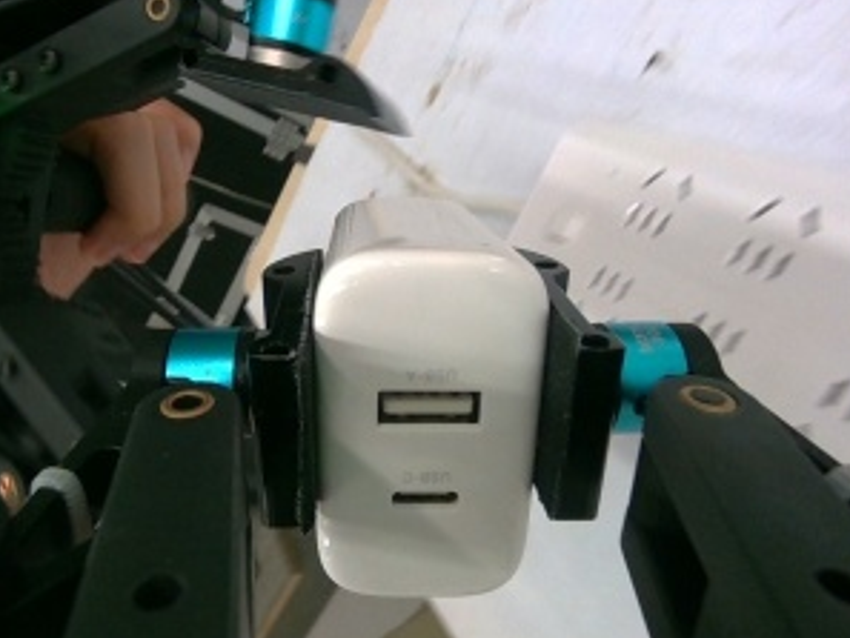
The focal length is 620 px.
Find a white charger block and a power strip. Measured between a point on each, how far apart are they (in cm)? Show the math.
White charger block: at (430, 298), depth ≈ 8.6 cm
Power strip: at (794, 256), depth ≈ 17.3 cm
Difference in the image plane ≈ 11.4 cm
Depth difference = 17.3 - 8.6 = 8.7 cm
Straight-line distance = √(difference in the image plane² + depth difference²) = √(11.4² + 8.7²) = 14.3 cm
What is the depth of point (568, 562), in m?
0.23
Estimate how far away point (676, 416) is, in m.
0.07
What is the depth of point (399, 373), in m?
0.09
